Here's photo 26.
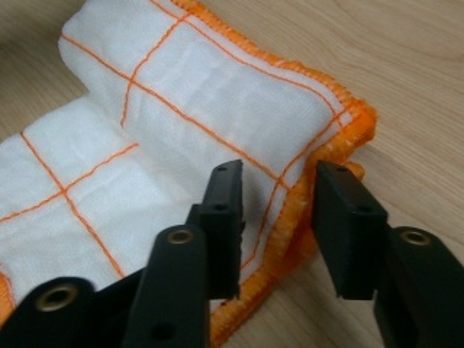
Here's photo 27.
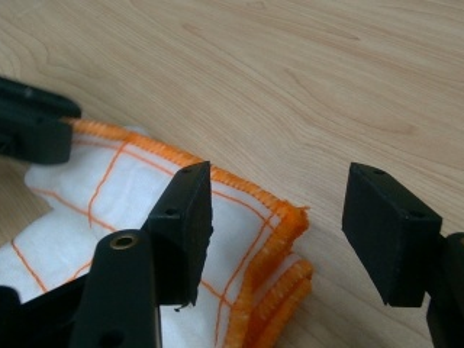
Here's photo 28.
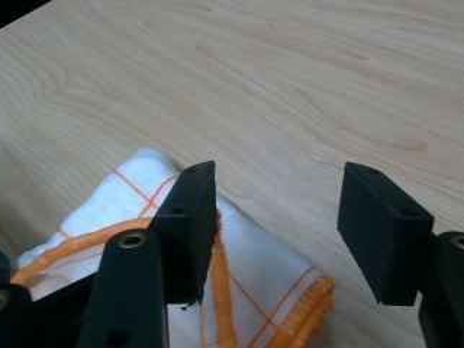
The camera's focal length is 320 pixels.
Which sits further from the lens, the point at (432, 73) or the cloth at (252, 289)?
The point at (432, 73).
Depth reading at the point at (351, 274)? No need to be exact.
Around 16 centimeters.
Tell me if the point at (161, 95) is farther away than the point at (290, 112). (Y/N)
Y.
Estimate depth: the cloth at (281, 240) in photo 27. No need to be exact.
Around 14 centimeters.
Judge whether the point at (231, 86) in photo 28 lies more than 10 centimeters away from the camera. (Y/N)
Y.
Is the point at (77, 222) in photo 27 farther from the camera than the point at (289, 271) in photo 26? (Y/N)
Y.
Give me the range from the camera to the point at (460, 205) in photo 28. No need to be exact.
Around 16 centimeters.
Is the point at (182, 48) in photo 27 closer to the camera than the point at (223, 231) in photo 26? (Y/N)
N.
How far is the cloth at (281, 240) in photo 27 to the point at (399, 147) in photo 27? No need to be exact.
Around 9 centimeters.
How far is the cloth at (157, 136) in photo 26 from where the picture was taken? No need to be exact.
Around 13 centimeters.
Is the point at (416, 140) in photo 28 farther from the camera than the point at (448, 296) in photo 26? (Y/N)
Y.
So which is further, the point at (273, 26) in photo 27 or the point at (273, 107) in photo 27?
The point at (273, 26) in photo 27.
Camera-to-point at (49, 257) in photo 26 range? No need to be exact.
Around 11 centimeters.
